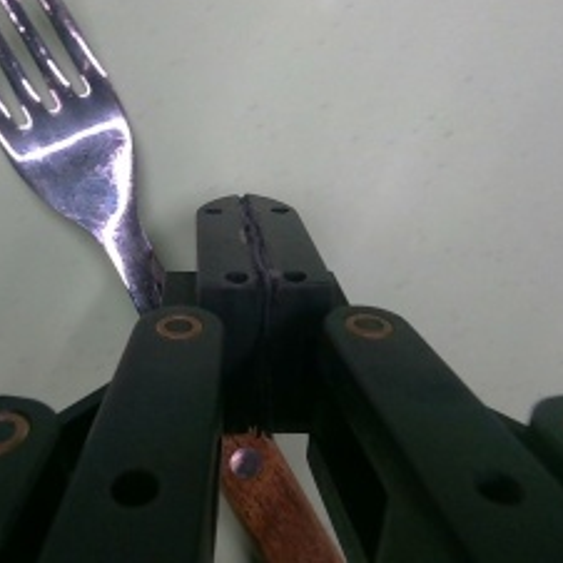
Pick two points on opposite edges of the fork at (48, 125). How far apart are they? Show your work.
Physical size: about 2.4 cm
Edge pixels: (6, 150), (111, 88)
Size in pixels = sqrt((111 - 6)^2 + (150 - 88)^2) = 122 px
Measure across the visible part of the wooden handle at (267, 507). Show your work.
Physical size: about 1.2 cm
Edge pixels: (243, 522), (299, 489)
Size in pixels = sqrt((299 - 243)^2 + (522 - 489)^2) = 65 px
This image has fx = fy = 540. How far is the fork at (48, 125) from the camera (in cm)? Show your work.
Distance = focal length * physical size / size in pixels = 540 * 2.4 / 122 = 10.6 cm
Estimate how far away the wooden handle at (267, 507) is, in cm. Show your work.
Distance = focal length * physical size / size in pixels = 540 * 1.2 / 65 = 10.0 cm
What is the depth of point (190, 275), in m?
0.09
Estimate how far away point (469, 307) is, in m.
0.12
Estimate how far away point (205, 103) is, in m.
0.11
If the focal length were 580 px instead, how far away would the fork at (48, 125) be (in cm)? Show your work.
Distance = focal length * physical size / size in pixels = 580 * 2.4 / 122 = 11.4 cm
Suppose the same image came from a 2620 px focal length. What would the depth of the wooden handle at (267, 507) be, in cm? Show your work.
Distance = focal length * physical size / size in pixels = 2620 * 1.2 / 65 = 48.4 cm
